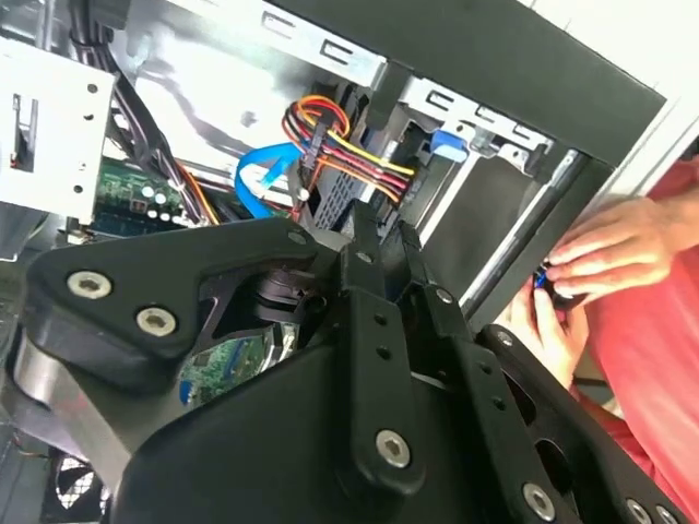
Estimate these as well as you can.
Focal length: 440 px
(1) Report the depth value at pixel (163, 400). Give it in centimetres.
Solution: 7
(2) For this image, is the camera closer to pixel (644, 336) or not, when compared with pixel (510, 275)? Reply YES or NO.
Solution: NO
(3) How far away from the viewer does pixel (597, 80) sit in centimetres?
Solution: 18
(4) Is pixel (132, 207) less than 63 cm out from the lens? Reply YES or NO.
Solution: YES
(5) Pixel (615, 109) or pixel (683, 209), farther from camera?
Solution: pixel (683, 209)
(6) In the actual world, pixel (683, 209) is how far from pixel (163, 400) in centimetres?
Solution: 57
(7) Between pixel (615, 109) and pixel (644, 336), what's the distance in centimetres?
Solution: 56
